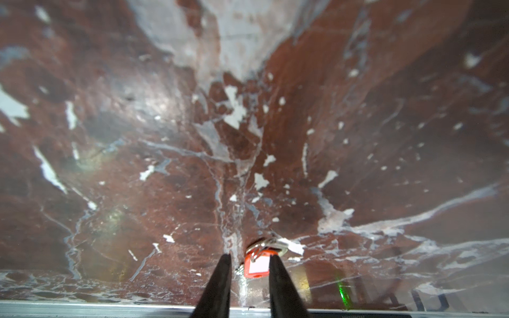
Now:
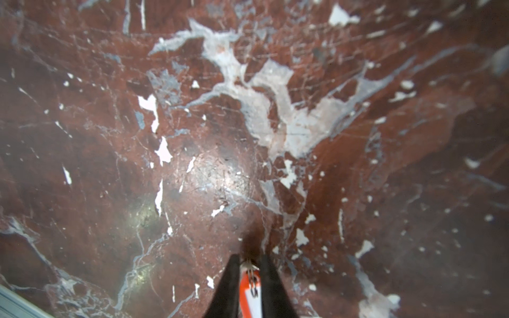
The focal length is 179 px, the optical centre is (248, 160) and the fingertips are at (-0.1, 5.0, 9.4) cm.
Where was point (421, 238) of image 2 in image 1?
[386, 158]
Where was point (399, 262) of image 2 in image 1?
[360, 183]
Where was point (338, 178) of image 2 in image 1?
[304, 105]
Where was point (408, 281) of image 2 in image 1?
[364, 196]
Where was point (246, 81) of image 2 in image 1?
out of view
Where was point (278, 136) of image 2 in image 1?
[206, 44]
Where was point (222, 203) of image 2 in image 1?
[149, 162]
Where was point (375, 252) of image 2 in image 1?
[338, 179]
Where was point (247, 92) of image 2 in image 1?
out of view
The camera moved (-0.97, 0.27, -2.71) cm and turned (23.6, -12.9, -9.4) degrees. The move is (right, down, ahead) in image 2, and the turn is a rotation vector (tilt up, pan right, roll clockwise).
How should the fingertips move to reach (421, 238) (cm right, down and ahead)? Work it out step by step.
In image 1: (386, 158)
Lens distortion: small
Without the rotation = (386, 158) rotated by (-23.6, 12.9, 9.4) degrees = (484, 284)
Disparity in x = 484 - 421 = 63 px
Pixels from centre = 484 - 248 = 236 px
Depth = (focal length * move right - pixels from centre * move ahead) / disparity = (179 * (-0.97) - 236 * (-2.71)) / 63 = (-173.63 - (-639.56)) / 63 = 465.93 / 63 = 7.4 cm
Right of the camera ≈ 7.2 cm
Down from the camera ≈ 3.0 cm
From the fingertips = (right, down, depth) - fingertips = (7.2, 3.0, 7.4) - (-0.1, 5.0, 9.4) = (7.3, -2.0, -2.0) cm
Is that point where the fingertips would close? no
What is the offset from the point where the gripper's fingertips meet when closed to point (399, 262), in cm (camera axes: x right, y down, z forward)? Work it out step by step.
In image 1: (360, 183)
Lens distortion: small, but non-square pixels can throw off triangulation
Depth ≈ 8.0 cm
Right of the camera ≈ 6.8 cm
Down from the camera ≈ 4.3 cm
From the fingertips = (right, down, depth) - fingertips = (6.8, 4.3, 8.0) - (-0.1, 5.0, 9.4) = (6.9, -0.7, -1.4) cm
Is that point where the fingertips would close? no
